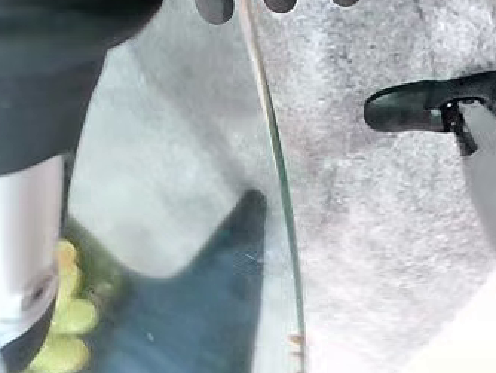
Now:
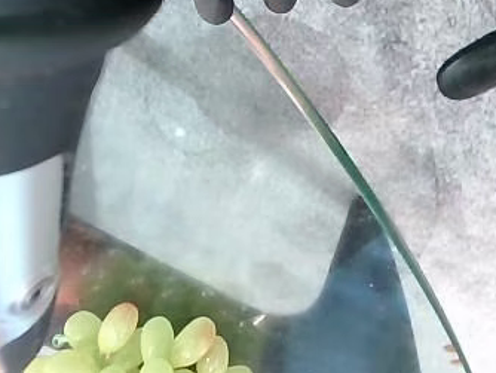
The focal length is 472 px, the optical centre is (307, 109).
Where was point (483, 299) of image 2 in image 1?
[330, 322]
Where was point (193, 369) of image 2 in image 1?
hidden
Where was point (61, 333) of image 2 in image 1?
out of view
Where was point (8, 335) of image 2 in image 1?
on the gripper
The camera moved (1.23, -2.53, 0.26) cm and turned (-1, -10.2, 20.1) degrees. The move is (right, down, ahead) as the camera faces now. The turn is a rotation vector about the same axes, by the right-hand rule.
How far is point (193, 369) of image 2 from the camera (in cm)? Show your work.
Same point in image 1: hidden, so can't triangulate
Estimated depth ≈ 29.9 cm
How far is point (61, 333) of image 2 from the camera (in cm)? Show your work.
Same point in image 1: out of view, so can't triangulate
Estimated depth ≈ 30.7 cm
